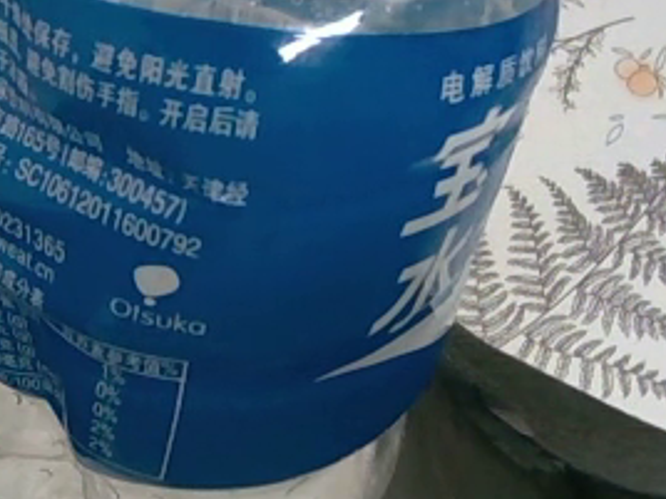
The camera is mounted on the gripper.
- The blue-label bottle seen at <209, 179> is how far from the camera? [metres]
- 0.074 metres.
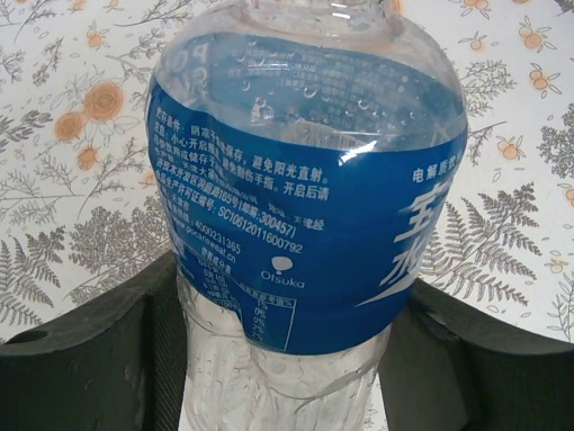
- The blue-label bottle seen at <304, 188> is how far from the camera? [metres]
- 0.074 metres.
